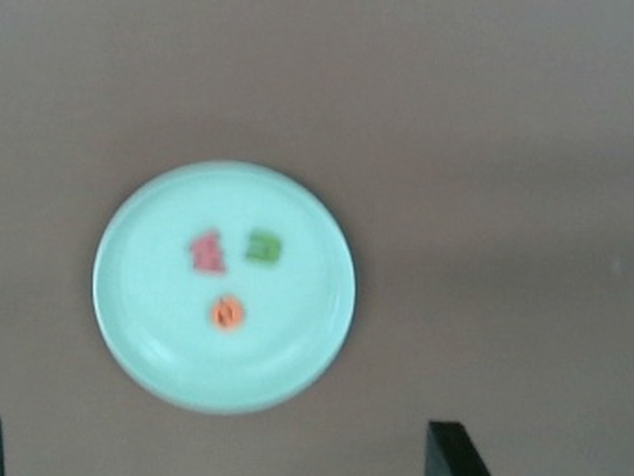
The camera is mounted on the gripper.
Query: How far are the gripper fingertips from the green plate @ (224, 378)?
Result: approx 43.2 centimeters
